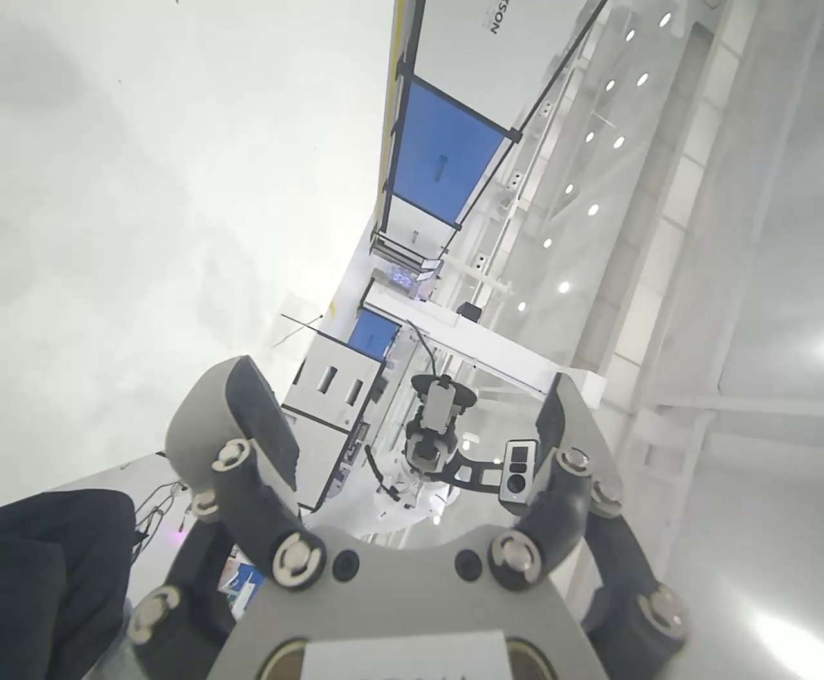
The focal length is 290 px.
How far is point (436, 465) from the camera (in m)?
0.280
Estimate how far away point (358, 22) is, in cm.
28.9
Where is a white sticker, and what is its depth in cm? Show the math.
Position in the image: (467, 655)
Edge pixels: (304, 655), (507, 655)
Size in pixels = 507 - 304 = 203 px
Actual size: about 3.3 cm
Distance = focal length * actual size / size in pixels = 290 * 3.3 / 203 = 4.7 cm
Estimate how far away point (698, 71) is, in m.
3.745
